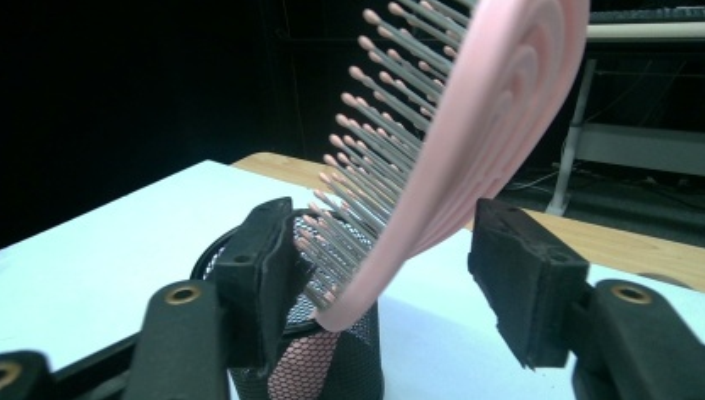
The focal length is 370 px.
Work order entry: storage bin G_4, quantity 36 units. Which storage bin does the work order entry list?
The work order entry lists storage bin G_4.
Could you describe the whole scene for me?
A pink hairbrush leans at an angle in front of the camera, between two black gripper jaws, with a black mesh cup just behind its lower end. They are above a table with a white surface and a wood-coloured edge. The background is mostly dark, with a pale table leg or frame visible on the right.
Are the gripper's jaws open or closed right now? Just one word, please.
Open
What's the extra depth of the point at (639,173) beyond the point at (185,146)?
40.4 centimeters
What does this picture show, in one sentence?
A pink hairbrush with metal bristles is tilted over a black mesh cup, between the two dark jaws of a gripper.
